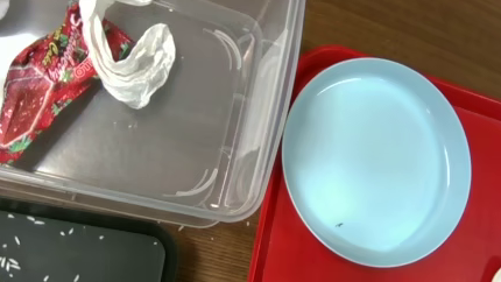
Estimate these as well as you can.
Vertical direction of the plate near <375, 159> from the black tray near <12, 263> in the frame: up
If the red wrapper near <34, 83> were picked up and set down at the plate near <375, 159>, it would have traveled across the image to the right.
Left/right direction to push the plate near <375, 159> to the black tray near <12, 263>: left.
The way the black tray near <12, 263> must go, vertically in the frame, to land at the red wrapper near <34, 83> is up.
